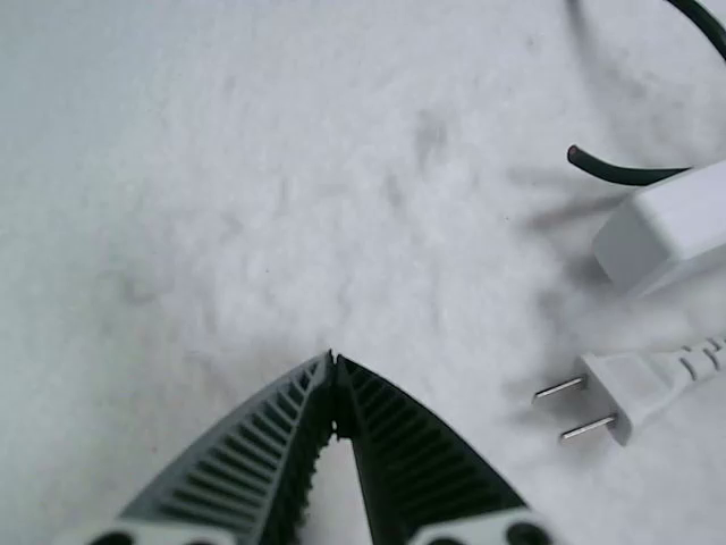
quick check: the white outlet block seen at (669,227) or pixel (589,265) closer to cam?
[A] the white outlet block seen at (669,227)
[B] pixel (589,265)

A

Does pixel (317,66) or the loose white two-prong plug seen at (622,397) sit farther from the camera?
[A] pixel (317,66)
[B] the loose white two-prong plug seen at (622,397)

A

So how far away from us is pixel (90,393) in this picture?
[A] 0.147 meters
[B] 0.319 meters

A

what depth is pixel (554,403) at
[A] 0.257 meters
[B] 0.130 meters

B

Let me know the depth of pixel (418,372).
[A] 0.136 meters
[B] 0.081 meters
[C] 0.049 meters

A

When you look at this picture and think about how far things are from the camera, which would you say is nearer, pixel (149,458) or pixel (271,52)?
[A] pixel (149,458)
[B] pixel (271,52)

A

